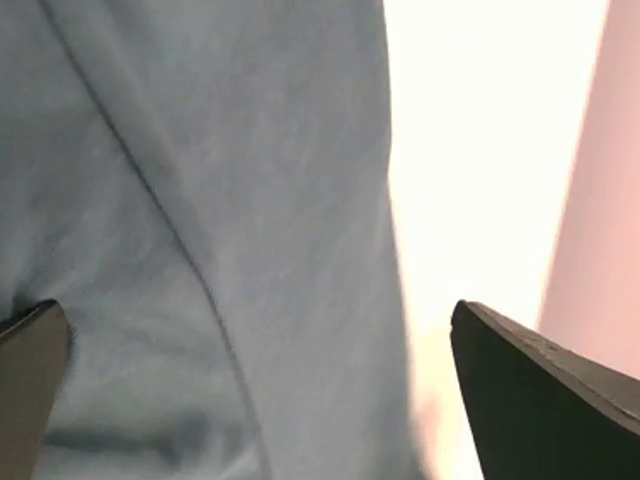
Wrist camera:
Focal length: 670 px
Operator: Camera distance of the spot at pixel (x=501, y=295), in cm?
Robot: 45.5
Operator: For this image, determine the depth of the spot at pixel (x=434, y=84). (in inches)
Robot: 10.7
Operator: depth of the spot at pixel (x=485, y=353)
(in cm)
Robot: 12.8
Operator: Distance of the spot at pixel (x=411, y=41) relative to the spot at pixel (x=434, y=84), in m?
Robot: 0.031
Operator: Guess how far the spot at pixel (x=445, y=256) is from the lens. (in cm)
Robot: 34.3
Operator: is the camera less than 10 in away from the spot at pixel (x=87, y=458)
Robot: Yes.
